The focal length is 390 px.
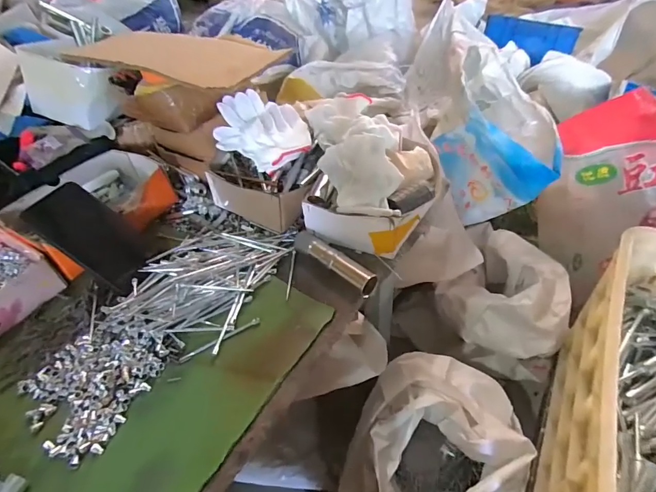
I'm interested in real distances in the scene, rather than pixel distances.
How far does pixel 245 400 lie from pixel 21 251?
14.91 inches

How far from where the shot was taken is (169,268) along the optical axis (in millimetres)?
477

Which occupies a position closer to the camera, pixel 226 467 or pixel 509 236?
pixel 226 467

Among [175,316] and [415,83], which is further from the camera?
[415,83]

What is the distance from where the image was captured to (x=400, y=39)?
151.7 cm

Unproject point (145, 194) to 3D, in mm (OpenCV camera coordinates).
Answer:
(-258, -73, 550)

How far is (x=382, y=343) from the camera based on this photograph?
1.907 feet

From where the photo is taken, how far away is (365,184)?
1.426 ft

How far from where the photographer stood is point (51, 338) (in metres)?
0.430

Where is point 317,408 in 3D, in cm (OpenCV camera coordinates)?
(-2.1, 32.7, 78.5)

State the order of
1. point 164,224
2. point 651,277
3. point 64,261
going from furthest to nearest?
point 651,277, point 164,224, point 64,261

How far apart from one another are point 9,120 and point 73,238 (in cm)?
30.6

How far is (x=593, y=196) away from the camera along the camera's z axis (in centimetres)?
85.0

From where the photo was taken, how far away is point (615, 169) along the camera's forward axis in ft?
2.582

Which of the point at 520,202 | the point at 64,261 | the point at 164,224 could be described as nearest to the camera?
the point at 64,261

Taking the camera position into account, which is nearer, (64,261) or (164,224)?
(64,261)

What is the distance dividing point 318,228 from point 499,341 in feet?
1.637

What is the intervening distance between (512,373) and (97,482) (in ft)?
2.871

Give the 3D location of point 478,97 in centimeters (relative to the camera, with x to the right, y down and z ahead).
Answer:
(34.3, -33.9, 88.8)

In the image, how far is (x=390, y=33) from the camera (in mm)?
1415

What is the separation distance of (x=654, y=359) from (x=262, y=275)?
541mm

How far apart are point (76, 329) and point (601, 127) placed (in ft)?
3.009

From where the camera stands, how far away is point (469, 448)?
0.653 metres
